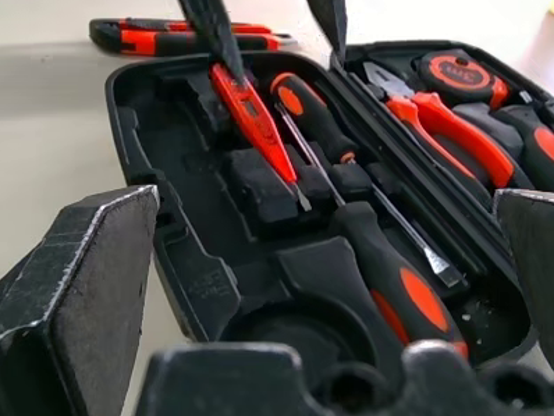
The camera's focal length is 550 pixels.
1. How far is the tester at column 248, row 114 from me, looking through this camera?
11.7 inches.
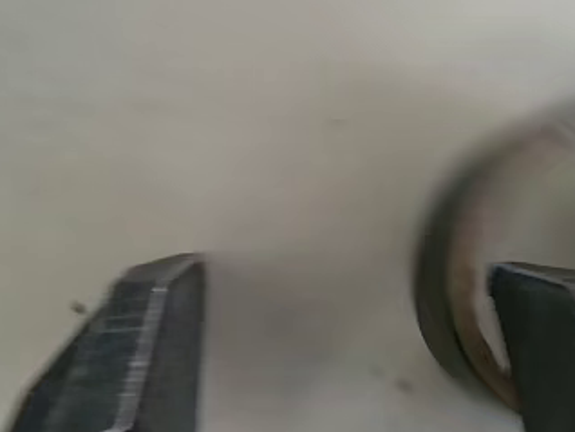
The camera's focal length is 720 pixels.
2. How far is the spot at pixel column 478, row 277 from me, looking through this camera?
4.1 inches.
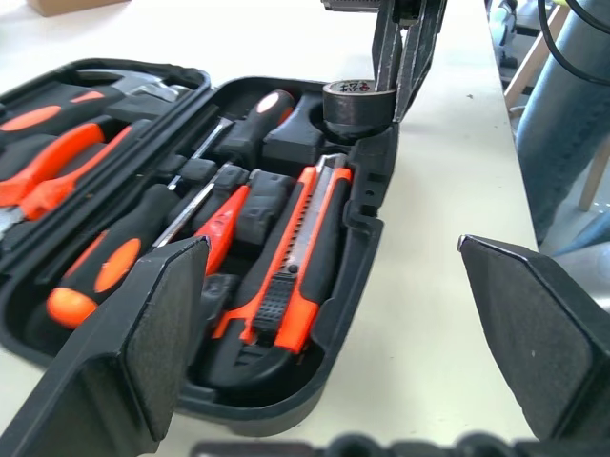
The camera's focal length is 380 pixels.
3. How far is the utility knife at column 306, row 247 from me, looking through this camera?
7.2 inches.
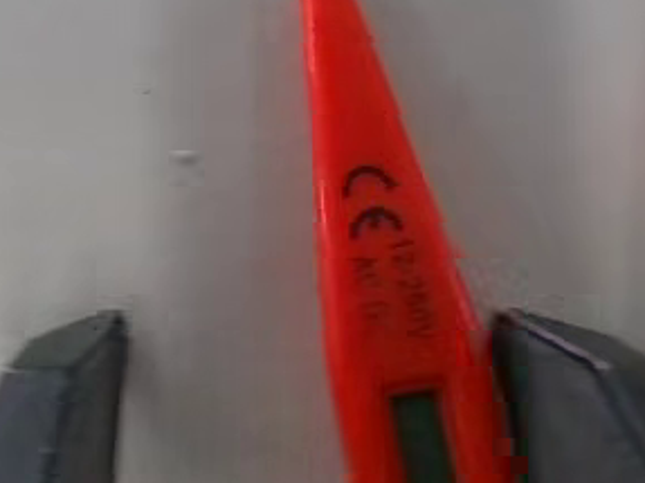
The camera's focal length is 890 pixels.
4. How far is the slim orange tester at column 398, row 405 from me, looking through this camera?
3.8 inches.
